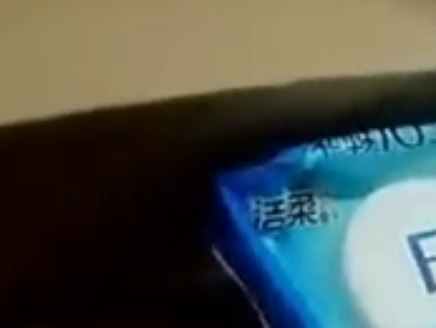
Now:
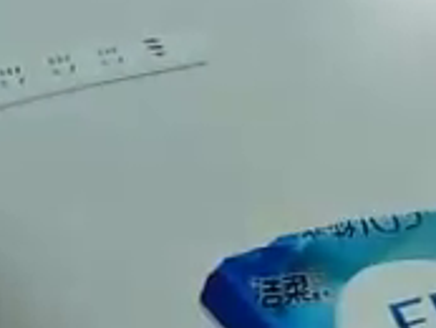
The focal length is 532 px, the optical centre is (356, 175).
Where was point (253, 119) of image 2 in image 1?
out of view
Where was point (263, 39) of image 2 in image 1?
out of view
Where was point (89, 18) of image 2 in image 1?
out of view
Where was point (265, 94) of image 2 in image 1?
out of view
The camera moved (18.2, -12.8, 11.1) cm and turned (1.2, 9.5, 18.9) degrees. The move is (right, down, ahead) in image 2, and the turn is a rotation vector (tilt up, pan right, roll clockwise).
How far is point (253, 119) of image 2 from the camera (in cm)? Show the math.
Same point in image 1: out of view, so can't triangulate
Depth ≈ 39.3 cm
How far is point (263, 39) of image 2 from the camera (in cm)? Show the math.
Same point in image 1: out of view, so can't triangulate
Depth ≈ 47.9 cm
